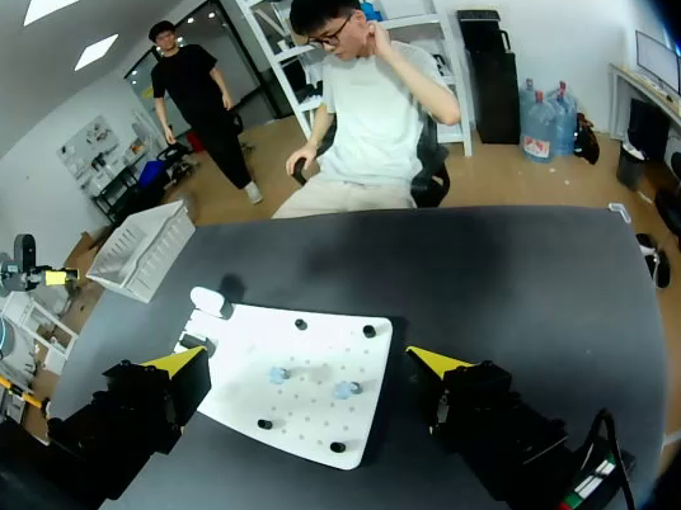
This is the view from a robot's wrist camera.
Query: Tell me the depth offset from point (477, 227) to point (513, 154).
A) 39.7 cm
B) 22.5 cm
C) 69.8 cm
D) 122.9 cm
Result: D
Query: In this picture, how far from the camera is point (243, 435)?
A) 47.8 cm
B) 23.0 cm
Result: B
Query: For this image, determine the depth of point (174, 315).
A) 73.5 cm
B) 11.4 cm
C) 21.2 cm
D) 39.5 cm
Result: D
